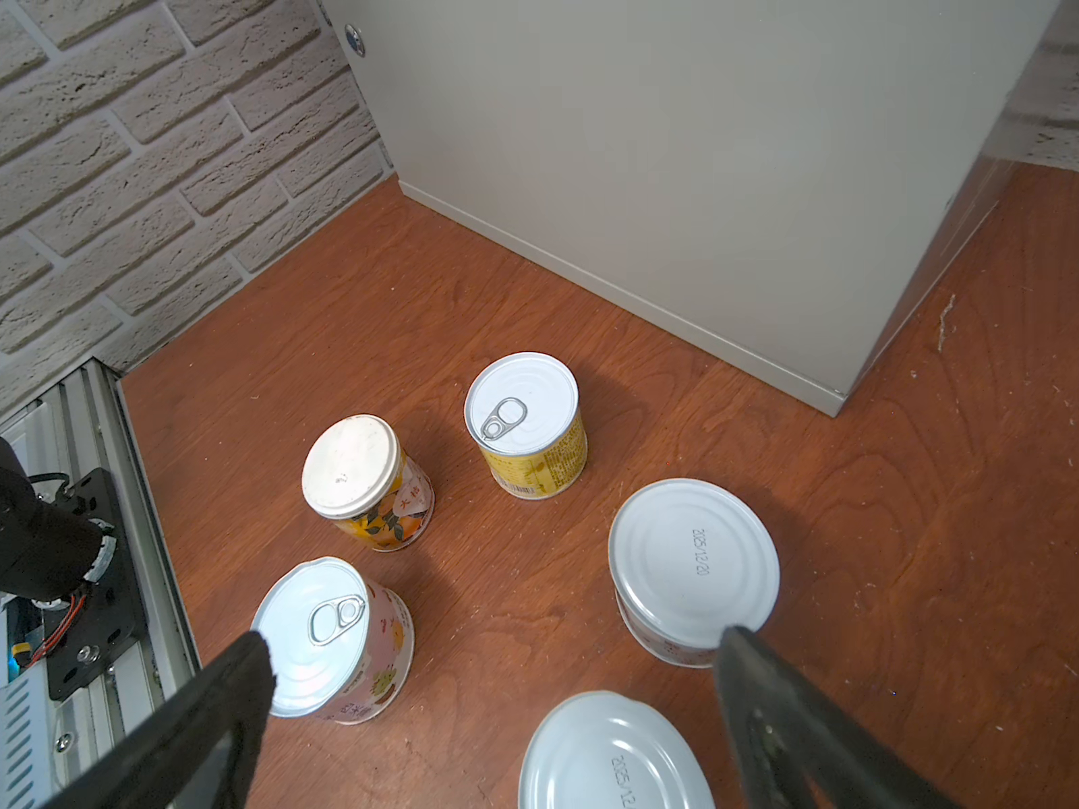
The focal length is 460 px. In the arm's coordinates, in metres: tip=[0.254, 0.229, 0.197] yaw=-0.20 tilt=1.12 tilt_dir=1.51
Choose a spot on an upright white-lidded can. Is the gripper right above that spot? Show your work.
Upright white-lidded can: at (614, 757)
Going straight down, the gripper lands at: (570, 704)
Gap right in the picture ≈ 0.015 m
Gap up in the picture ≈ -0.017 m
Picture right, in the arm's axes = (cos(yaw), sin(yaw)) = (cos(-0.20), sin(-0.20)) = (0.980, -0.199)
Picture up, in the arm's axes = (-sin(yaw), cos(yaw)) = (0.199, 0.980)
Move = gap right × picture right + gap up × picture up = 0.015 × (0.980, -0.199) + (-0.017) × (0.199, 0.980) = (0.011, -0.020) m
Goal = tip + move = (0.254, 0.229) + (0.011, -0.020) = (0.265, 0.209) m
Distance to move = √(0.011² + (-0.020)²) = 0.023 m
Lined up (within 0.02 m)? 0.023 ≥ 0.02, so no
